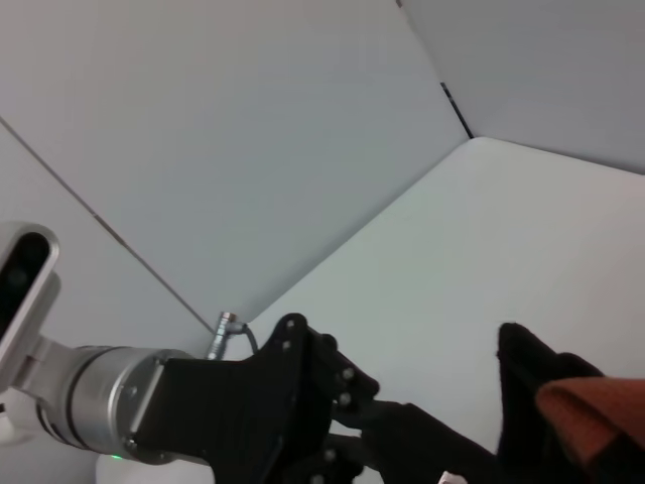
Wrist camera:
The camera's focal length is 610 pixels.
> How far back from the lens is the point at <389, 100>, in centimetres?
The point at <389, 100> appears at a camera distance of 74.6 cm.
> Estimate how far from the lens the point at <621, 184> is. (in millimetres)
Looking through the camera, the point at <621, 184> is about 563 mm away.
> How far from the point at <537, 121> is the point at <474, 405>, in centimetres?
Measured point to point, the point at <474, 405> and the point at <537, 121> are 33.0 cm apart.
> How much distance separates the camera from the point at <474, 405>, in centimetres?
The point at <474, 405> has a depth from the camera of 46.5 cm.
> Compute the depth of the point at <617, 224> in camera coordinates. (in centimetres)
Relative to the camera, the point at <617, 224> sits at a depth of 52.7 cm.
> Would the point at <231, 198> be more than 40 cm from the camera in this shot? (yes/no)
Yes
